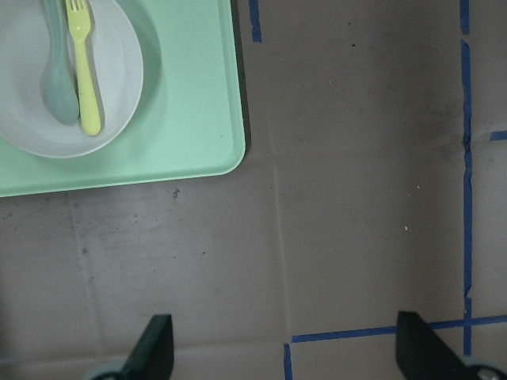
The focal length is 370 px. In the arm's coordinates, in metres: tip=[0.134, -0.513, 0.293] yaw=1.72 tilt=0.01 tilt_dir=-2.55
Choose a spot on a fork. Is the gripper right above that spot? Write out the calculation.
Fork: at (78, 12)
Spot straight below the gripper: (267, 213)
Offset right in the picture ≈ -0.204 m
Offset up in the picture ≈ 0.234 m
Picture right, in the arm's axes = (cos(yaw), sin(yaw)) = (cos(1.72), sin(1.72)) = (-0.149, 0.989)
Picture up, in the arm's axes = (-sin(yaw), cos(yaw)) = (-0.989, -0.149)
Move = offset right * picture right + offset up * picture up = -0.204 * (-0.149, 0.989) + 0.234 * (-0.989, -0.149) = (-0.201, -0.237) m
New position = tip + move = (0.134, -0.513) + (-0.201, -0.237) = (-0.067, -0.750) m
Length of the move = sqrt((-0.201)^2 + (-0.237)^2) = 0.311 m
Lined up (within 0.02 m)? 0.311 >= 0.02, so no
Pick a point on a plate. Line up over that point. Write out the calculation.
Plate: at (28, 126)
Spot straight below the gripper: (267, 213)
Offset right in the picture ≈ -0.278 m
Offset up in the picture ≈ 0.113 m
Picture right, in the arm's axes = (cos(yaw), sin(yaw)) = (cos(1.72), sin(1.72)) = (-0.149, 0.989)
Picture up, in the arm's axes = (-sin(yaw), cos(yaw)) = (-0.989, -0.149)
Move = offset right * picture right + offset up * picture up = -0.278 * (-0.149, 0.989) + 0.113 * (-0.989, -0.149) = (-0.070, -0.292) m
New position = tip + move = (0.134, -0.513) + (-0.070, -0.292) = (0.064, -0.805) m
Length of the move = sqrt((-0.070)^2 + (-0.292)^2) = 0.300 m
Lined up before the move (within 0.02 m)? 0.300 >= 0.02, so no
